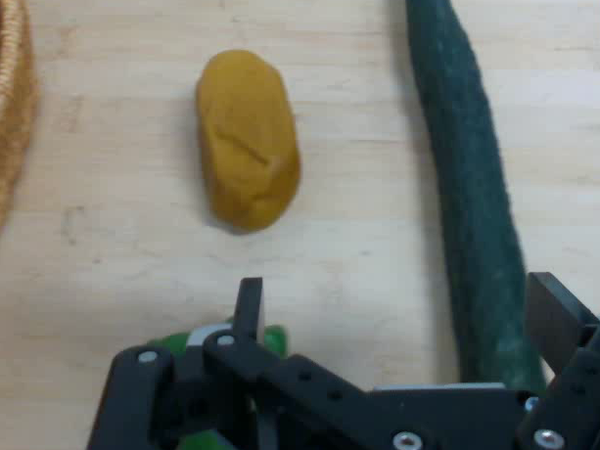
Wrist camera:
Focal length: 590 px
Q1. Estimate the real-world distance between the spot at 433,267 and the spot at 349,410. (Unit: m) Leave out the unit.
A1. 0.222

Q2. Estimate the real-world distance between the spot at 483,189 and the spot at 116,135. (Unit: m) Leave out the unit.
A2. 0.203

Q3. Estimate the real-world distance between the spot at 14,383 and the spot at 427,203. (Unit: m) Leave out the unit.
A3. 0.230

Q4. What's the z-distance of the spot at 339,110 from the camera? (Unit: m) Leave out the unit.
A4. 0.350

